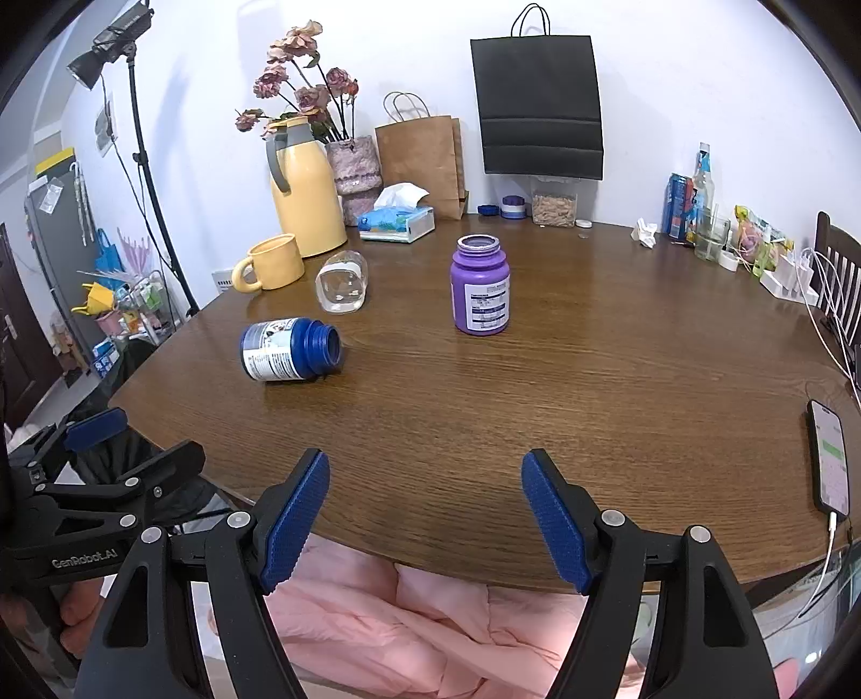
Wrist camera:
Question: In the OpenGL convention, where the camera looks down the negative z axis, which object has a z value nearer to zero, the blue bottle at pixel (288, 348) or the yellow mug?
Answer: The blue bottle.

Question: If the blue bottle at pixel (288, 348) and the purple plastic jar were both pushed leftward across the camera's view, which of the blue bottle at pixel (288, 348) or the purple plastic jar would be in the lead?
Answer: The blue bottle.

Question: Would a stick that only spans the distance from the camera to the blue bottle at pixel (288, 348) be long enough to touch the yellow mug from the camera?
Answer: No.

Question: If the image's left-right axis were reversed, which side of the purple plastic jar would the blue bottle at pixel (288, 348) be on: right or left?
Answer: Right.

